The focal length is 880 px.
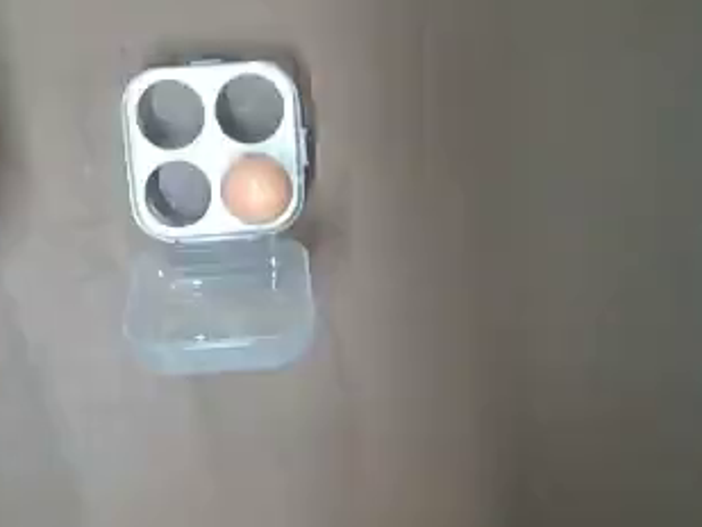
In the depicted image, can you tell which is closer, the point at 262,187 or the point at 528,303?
the point at 262,187

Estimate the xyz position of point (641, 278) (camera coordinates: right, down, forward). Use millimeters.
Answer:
(187, 11, 595)

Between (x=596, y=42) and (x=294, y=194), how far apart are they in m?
0.21

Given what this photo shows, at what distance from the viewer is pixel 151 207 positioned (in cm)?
52.6

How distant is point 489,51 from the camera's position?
55.7 cm

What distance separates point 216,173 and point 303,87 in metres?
0.08

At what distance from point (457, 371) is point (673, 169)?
185mm

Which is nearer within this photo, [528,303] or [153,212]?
[153,212]

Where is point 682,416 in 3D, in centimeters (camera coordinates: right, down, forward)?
(22.4, 10.6, 61.7)

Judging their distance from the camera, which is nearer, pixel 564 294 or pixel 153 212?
pixel 153 212

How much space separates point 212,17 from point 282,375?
0.23m

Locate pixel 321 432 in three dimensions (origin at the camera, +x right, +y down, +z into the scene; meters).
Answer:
(-0.021, 0.115, 0.594)

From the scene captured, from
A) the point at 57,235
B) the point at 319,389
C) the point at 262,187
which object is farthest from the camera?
the point at 319,389

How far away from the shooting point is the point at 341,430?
0.59 meters

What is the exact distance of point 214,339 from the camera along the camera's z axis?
1.423ft

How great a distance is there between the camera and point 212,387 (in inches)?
22.84

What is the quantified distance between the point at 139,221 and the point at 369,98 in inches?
6.27

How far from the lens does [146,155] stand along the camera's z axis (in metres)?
0.52

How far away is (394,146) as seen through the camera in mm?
562

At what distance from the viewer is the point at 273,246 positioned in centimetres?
53.4

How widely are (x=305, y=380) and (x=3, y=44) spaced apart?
28.4 cm

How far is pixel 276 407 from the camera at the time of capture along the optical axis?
587 mm

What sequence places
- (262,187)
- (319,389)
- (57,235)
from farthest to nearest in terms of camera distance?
(319,389), (57,235), (262,187)
